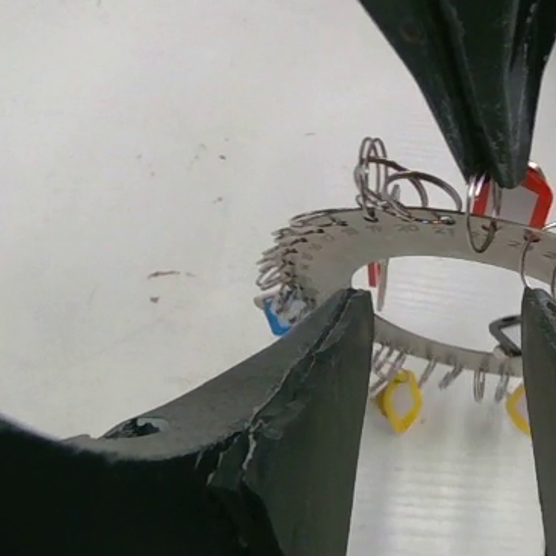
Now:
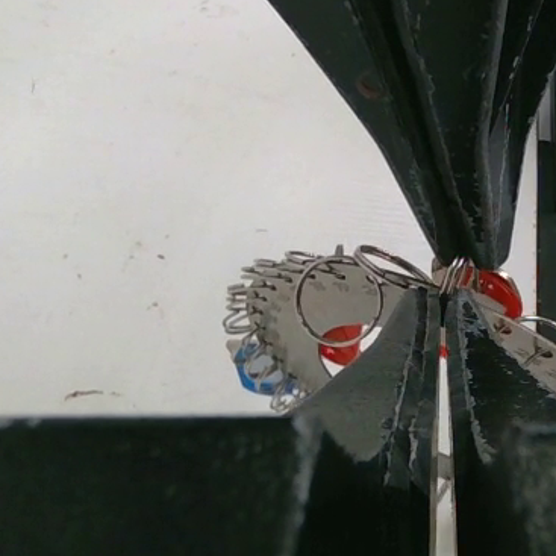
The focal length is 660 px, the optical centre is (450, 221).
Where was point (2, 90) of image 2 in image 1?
[71, 4]
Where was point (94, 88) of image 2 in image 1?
[154, 2]
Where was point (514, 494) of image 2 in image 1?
on the gripper
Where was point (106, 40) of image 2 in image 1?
out of view
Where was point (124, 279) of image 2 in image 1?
[192, 177]
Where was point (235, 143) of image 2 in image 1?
[284, 53]
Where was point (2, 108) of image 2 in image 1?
[73, 21]
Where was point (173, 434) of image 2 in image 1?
on the gripper
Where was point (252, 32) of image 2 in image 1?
out of view
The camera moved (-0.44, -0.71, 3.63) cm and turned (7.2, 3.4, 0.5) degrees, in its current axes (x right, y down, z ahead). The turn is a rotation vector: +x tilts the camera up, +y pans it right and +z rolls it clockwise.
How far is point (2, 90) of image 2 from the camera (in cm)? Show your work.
Same point in image 1: (71, 4)
Lens distortion: too large to triangulate
Depth by eye ≈ 43.3 cm
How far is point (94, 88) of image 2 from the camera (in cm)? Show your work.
Same point in image 1: (154, 2)
Lens distortion: small
With the camera's turn undone = (154, 2) rotated by (-7.2, -3.4, -0.5) degrees = (115, 89)
Disparity in x = 115 - 94 = 21 px
Pixels from centre = 115 - 450 = -335 px
Depth = (focal length · move right - pixels from centre · move ahead) / disparity = (660 · (-0.44) - (-335) · 3.63) / 21 = (-290.4 - (-1216.05)) / 21 = 925.65 / 21 = 44.1 cm
